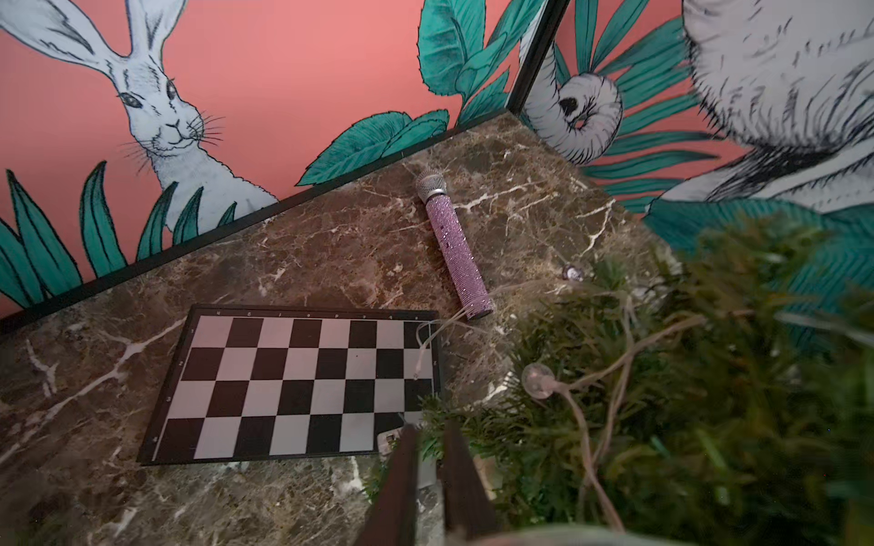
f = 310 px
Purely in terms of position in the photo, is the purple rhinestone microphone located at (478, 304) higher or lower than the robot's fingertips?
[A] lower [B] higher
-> [B]
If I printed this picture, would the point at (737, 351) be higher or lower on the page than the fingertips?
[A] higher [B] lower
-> [A]
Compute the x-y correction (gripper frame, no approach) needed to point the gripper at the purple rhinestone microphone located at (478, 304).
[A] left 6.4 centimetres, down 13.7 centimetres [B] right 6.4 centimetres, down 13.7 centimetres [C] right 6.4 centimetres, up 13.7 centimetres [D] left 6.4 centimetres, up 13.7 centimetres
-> [B]
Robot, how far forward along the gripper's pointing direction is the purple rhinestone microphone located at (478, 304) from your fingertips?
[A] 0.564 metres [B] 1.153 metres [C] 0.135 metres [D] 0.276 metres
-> [D]
